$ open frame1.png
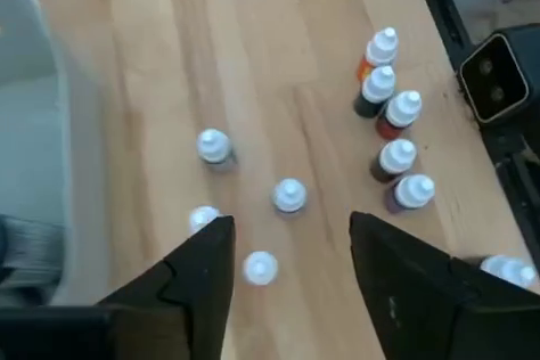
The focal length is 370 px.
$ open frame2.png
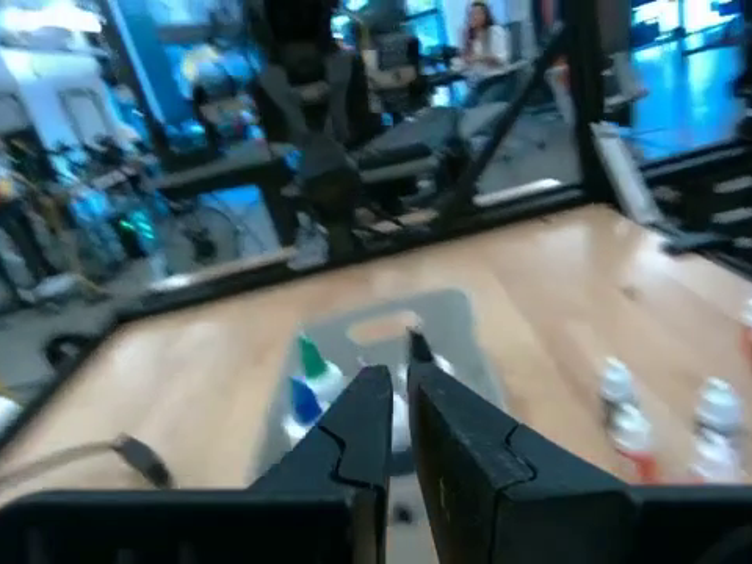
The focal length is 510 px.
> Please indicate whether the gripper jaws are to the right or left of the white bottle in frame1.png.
Left
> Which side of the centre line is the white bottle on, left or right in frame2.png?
Right
